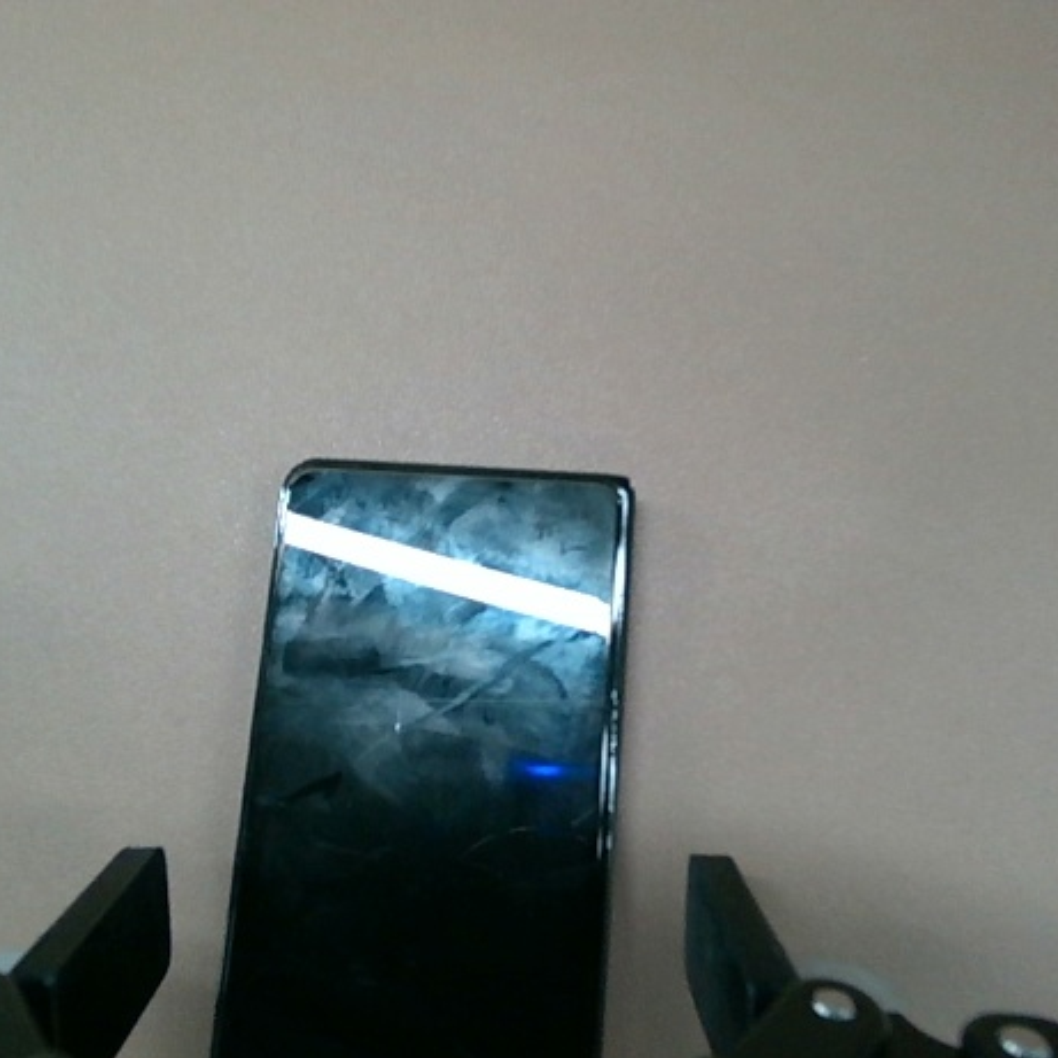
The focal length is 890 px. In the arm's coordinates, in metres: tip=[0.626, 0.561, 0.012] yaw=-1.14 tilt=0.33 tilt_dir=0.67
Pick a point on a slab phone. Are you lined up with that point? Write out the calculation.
Slab phone: at (432, 760)
Going straight down, the gripper lands at: (438, 875)
Error right in the picture ≈ -0.002 m
Error up in the picture ≈ 0.021 m
Picture right, in the arm's axes = (cos(yaw), sin(yaw)) = (cos(-1.14), sin(-1.14)) = (0.418, -0.909)
Picture up, in the arm's axes = (-sin(yaw), cos(yaw)) = (0.909, 0.418)
Move = error right · picture right + error up · picture up = -0.002 · (0.418, -0.909) + 0.021 · (0.909, 0.418) = (0.018, 0.011) m
Target = tip + move = (0.626, 0.561) + (0.018, 0.011) = (0.644, 0.572) m
Length of the move = √(0.018² + 0.011²) = 0.021 m
Lined up (within 0.02 m)? 0.021 ≥ 0.02, so no
